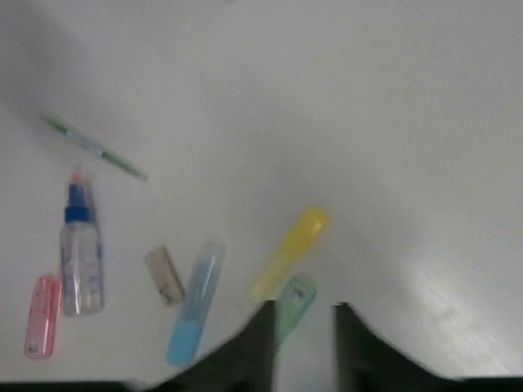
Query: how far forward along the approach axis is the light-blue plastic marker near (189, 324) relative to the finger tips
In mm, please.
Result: Around 117 millimetres.
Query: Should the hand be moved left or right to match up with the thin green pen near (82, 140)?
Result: Left.
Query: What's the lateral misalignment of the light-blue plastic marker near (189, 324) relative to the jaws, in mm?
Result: 112 millimetres to the left.
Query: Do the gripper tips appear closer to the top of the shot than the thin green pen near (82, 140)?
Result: No.
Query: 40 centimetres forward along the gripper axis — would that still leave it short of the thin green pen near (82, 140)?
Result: No.
